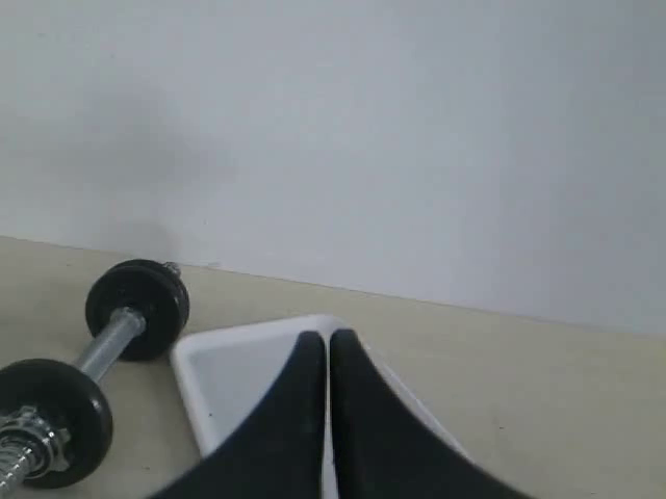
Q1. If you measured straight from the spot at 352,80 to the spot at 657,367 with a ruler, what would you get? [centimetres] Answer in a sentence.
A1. A straight line from the spot at 352,80 to the spot at 657,367 would be 47.5 centimetres long.

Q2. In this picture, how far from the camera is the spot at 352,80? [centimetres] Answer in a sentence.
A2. In camera coordinates, the spot at 352,80 has a depth of 58.8 centimetres.

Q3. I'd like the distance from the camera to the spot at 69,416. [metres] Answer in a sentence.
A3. The distance between the lens and the spot at 69,416 is 0.337 metres.

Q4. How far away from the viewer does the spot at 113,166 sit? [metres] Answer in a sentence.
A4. The spot at 113,166 lies at roughly 0.669 metres from the camera.

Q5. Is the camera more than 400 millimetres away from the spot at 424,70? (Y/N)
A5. Y

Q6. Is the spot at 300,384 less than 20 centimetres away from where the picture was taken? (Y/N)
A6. Y

